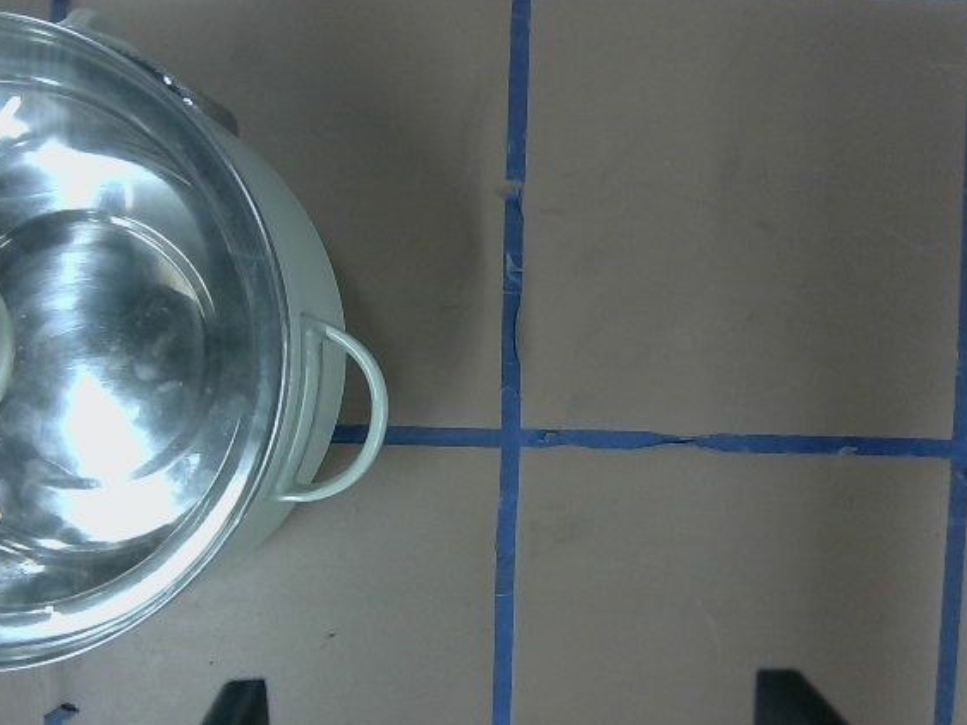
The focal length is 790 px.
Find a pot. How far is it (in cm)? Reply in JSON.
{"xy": [124, 347], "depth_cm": 36.6}
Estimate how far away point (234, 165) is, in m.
0.29
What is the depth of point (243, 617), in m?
0.43
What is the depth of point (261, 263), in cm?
29.2
